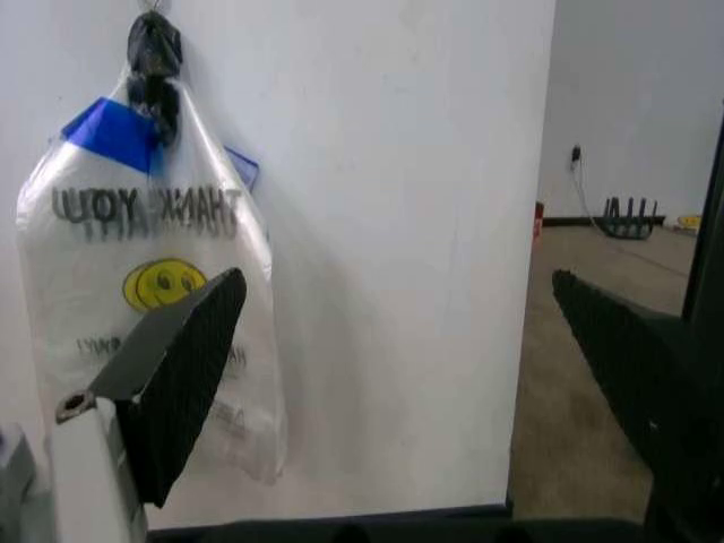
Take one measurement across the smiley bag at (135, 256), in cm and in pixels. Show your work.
True size ≈ 28.9 cm
Endpoints: (24, 271), (265, 239)
Size in the image = √((265 − 24)² + (271 − 239)²) = 243 px
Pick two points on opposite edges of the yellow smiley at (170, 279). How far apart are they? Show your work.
True size ≈ 10.5 cm
Endpoints: (123, 293), (201, 271)
Size in the image = √((201 − 123)² + (293 − 271)²) = 81 px
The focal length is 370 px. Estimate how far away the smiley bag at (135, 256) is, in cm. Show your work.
Depth = focal length × true size ÷ size in the image = 370 × 28.9 ÷ 243 = 44.0 cm
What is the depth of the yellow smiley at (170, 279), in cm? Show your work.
Depth = focal length × true size ÷ size in the image = 370 × 10.5 ÷ 81 = 48.0 cm
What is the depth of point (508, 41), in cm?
48.1
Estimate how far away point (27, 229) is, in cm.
42.4
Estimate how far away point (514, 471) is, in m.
0.785
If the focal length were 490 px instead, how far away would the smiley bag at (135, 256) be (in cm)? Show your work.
Depth = focal length × true size ÷ size in the image = 490 × 28.9 ÷ 243 = 58.3 cm
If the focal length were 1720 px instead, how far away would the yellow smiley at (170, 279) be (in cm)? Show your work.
Depth = focal length × true size ÷ size in the image = 1720 × 10.5 ÷ 81 = 223.0 cm
